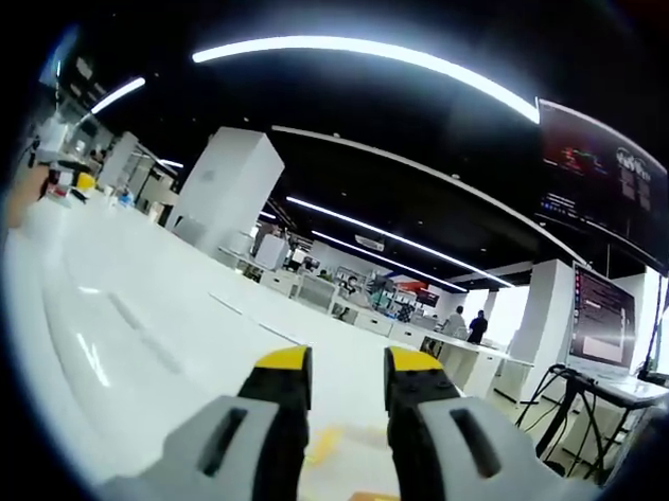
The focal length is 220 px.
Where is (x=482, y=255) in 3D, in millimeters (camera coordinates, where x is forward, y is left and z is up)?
(4166, -3285, -114)

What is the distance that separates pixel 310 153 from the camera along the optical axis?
11.506 ft

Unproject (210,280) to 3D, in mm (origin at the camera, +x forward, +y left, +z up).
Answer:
(694, 438, -103)

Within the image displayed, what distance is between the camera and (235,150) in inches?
119.40

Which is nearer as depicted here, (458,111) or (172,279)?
(172,279)

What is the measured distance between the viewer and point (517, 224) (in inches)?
105.73

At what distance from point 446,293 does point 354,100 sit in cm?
452.7

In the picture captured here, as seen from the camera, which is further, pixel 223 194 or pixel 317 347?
pixel 223 194

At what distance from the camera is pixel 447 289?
4.791 meters

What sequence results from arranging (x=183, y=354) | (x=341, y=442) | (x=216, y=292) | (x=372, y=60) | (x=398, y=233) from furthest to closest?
(x=398, y=233), (x=372, y=60), (x=216, y=292), (x=183, y=354), (x=341, y=442)

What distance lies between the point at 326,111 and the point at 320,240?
3027 millimetres

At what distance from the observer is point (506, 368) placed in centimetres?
262.0

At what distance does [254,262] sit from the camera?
2.683m

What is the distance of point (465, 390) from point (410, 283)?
2979 millimetres

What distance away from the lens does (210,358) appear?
245 millimetres

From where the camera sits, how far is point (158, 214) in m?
3.081

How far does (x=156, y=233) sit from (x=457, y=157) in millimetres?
3103

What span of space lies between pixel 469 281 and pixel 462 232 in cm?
162.1

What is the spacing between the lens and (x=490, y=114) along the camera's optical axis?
1.531 m

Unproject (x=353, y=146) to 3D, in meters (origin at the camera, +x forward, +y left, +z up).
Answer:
(2.728, -0.239, 1.382)

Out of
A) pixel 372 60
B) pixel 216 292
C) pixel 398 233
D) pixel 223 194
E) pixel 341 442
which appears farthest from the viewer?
pixel 398 233

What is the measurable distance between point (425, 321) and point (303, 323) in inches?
138.57

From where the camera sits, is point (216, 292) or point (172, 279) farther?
point (216, 292)
